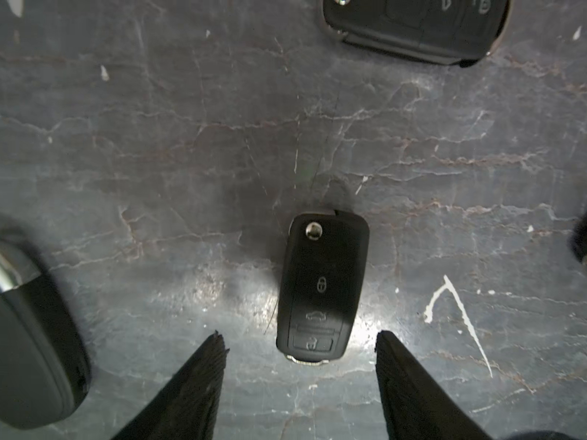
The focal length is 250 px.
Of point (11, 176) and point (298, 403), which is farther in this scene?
point (298, 403)

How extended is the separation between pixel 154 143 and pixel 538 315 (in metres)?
0.203

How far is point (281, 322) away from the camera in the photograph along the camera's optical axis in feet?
0.340

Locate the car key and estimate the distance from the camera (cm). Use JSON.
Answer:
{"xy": [322, 285], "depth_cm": 9.7}

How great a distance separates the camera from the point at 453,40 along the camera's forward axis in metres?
0.081

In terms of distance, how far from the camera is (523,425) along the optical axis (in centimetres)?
14.9

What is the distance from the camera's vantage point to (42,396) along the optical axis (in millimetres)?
108

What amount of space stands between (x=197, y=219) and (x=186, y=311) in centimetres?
4.2

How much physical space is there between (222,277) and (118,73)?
3.33 inches

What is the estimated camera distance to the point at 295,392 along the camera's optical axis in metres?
0.132

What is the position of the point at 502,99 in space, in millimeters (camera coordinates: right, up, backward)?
(89, 48, -100)

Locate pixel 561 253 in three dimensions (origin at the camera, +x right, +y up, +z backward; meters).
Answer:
(0.134, -0.016, -0.120)

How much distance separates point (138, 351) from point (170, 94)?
0.359ft

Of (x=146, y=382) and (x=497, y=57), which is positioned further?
(x=146, y=382)

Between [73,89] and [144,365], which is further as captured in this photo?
[144,365]

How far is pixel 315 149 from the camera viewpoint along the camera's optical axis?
10.1 cm

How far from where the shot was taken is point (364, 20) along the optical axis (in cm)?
7.8

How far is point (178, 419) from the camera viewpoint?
63mm
